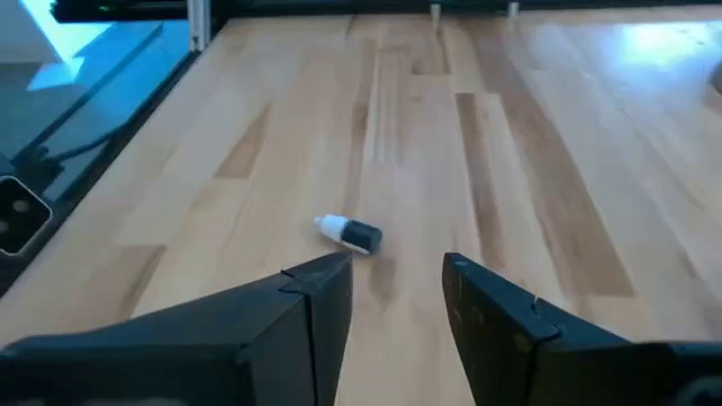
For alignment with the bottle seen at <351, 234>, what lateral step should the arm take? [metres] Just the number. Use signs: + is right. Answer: -0.022
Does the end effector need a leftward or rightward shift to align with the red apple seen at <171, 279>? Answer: No red apple in view
